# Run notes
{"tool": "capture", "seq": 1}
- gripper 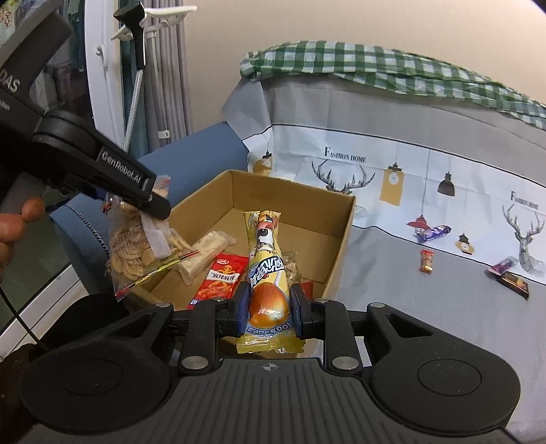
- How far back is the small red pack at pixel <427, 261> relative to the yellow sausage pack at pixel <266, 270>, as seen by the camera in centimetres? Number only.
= 33.1
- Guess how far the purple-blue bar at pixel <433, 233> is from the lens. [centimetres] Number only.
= 53.0
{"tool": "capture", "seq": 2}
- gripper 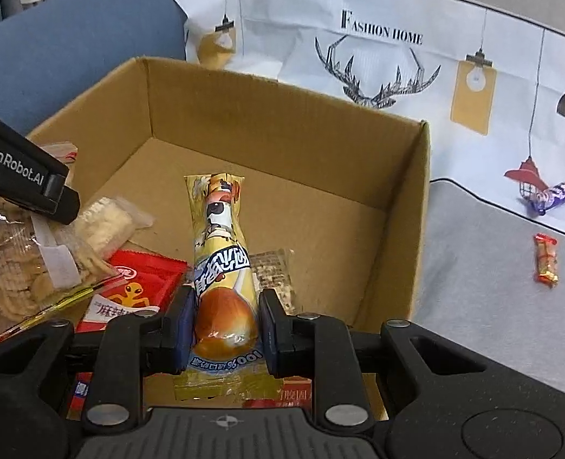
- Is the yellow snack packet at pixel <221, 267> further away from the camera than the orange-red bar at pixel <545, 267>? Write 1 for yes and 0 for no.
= 0
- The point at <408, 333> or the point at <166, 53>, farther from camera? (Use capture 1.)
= point at <166, 53>
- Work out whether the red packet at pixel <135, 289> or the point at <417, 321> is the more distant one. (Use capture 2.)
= point at <417, 321>
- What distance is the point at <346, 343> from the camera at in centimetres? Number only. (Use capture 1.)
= 6.6
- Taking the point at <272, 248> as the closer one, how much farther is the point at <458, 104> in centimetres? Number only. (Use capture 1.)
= 36.8
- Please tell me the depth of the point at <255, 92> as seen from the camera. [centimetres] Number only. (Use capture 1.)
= 70.1
